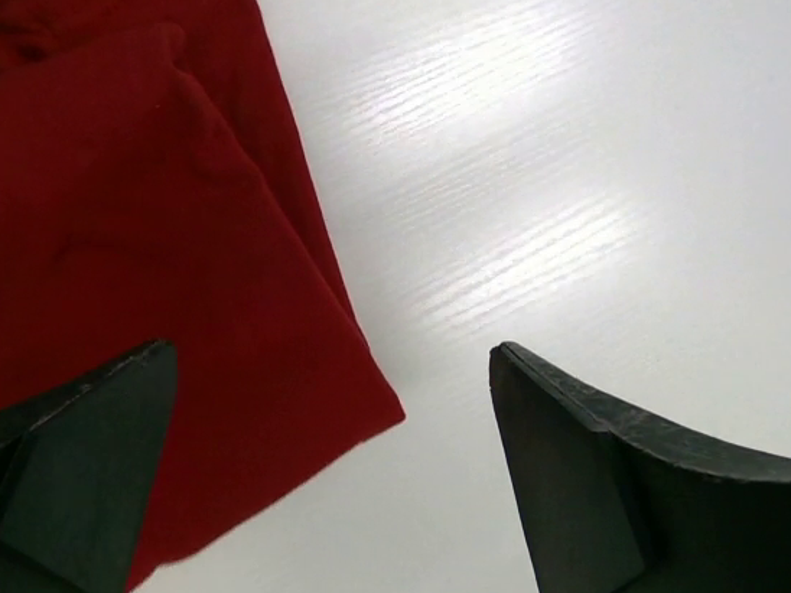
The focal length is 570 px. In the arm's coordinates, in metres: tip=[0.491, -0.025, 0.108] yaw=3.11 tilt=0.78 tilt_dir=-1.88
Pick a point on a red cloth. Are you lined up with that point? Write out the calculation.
Red cloth: at (101, 194)
Spot straight below the gripper: (288, 296)
Error right in the picture: about -0.068 m
Error up in the picture: about 0.041 m
Picture right, in the arm's axes = (cos(yaw), sin(yaw)) = (cos(3.11), sin(3.11)) = (-1.000, 0.032)
Picture up, in the arm's axes = (-sin(yaw), cos(yaw)) = (-0.032, -1.000)
Move = error right * picture right + error up * picture up = -0.068 * (-1.000, 0.032) + 0.041 * (-0.032, -1.000) = (0.067, -0.043) m
Target = tip + move = (0.491, -0.025) + (0.067, -0.043) = (0.558, -0.068) m
Distance to move = sqrt(0.067^2 + (-0.043)^2) = 0.080 m
Lined up (within 0.02 m)? 0.080 >= 0.02, so no
